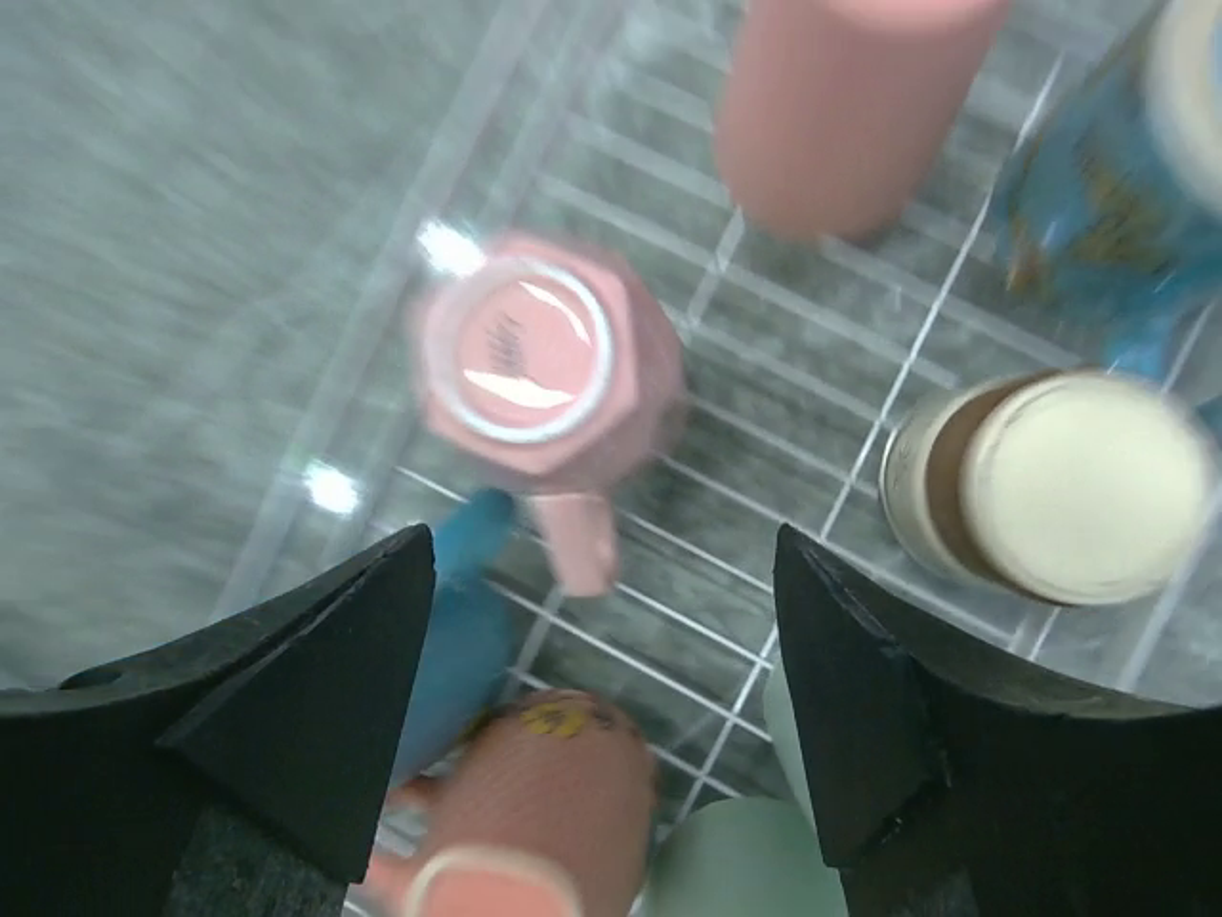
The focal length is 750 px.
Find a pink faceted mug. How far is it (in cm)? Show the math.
Pixel: (548, 354)
Edges: (490, 467), (667, 321)
Span in the image = √((667 − 490)² + (467 − 321)²) = 229 px
Real span ≈ 6.3 cm
Depth = focal length × real span / span in the image = 750 × 6.3 / 229 = 20.6 cm
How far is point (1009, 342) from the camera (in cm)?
33.4
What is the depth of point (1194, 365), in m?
0.325
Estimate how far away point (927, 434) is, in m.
0.255
